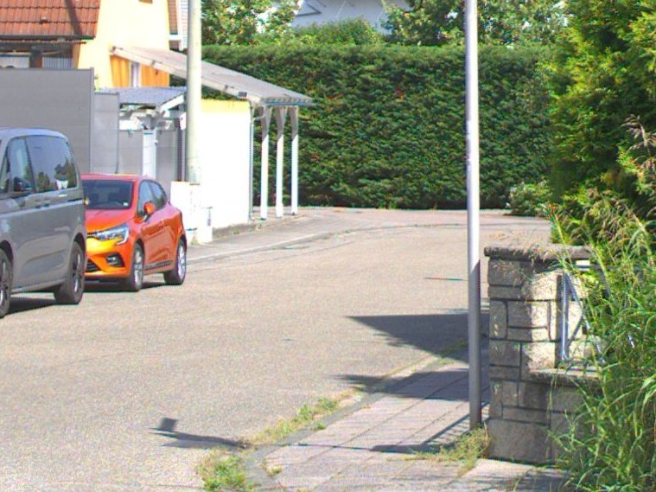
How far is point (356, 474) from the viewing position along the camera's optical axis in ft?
46.3

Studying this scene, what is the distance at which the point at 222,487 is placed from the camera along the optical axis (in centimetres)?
1375

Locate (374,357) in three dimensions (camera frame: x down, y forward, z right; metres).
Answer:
(0.89, 23.86, 0.37)

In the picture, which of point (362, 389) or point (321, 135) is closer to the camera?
point (362, 389)

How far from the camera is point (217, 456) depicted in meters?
15.4

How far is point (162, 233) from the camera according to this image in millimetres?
35851

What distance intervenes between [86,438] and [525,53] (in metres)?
59.6

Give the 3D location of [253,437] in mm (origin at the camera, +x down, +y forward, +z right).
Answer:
(1060, 16652, -415)

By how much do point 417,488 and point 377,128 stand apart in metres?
63.2

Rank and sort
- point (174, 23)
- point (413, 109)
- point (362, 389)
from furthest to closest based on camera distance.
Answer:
point (413, 109), point (174, 23), point (362, 389)

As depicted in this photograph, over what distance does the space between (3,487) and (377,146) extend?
63.2 meters

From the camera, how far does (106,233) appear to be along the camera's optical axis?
32.7 m

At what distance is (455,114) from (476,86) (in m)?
0.89

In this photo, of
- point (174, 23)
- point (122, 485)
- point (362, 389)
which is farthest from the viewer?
point (174, 23)

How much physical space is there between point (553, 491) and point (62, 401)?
20.4 feet

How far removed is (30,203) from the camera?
2952 centimetres

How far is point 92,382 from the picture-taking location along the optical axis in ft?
66.6

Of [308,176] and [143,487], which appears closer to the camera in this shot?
[143,487]

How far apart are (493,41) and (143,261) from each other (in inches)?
1657

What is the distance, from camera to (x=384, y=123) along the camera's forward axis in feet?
251

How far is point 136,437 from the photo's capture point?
16.4 metres

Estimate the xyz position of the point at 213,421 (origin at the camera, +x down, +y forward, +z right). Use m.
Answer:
(1.03, 17.61, -0.68)

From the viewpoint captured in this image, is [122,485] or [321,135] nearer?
[122,485]
